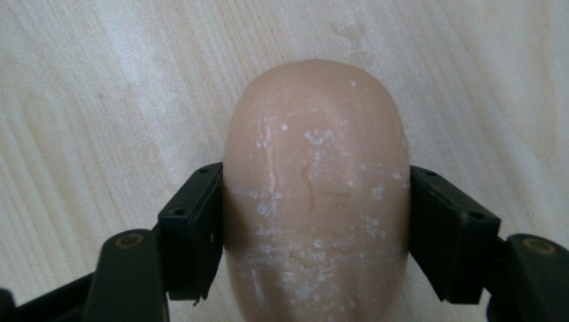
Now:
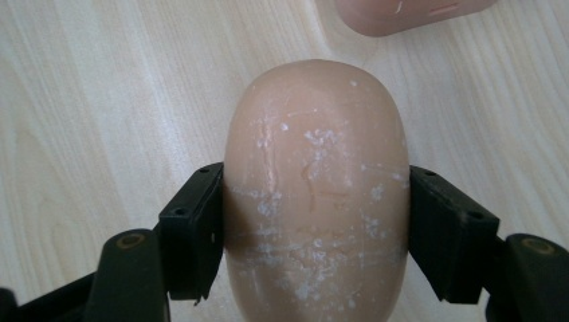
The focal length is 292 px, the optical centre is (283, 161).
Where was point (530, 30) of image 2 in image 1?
out of view
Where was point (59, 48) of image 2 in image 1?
out of view
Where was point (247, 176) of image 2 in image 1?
moved
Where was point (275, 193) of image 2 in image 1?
moved
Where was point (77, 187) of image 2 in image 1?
[52, 45]
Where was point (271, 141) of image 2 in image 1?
moved
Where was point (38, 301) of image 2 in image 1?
on the gripper
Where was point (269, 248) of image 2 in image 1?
moved
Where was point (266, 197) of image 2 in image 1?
moved
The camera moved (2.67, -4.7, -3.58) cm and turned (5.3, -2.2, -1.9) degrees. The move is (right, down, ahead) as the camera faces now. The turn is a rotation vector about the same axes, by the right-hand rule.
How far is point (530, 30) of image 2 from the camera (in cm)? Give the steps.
In image 1: out of view, so can't triangulate
Depth by eye ~ 14.1 cm
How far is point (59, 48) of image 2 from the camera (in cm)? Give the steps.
In image 1: out of view, so can't triangulate
Depth by eye ~ 14.9 cm
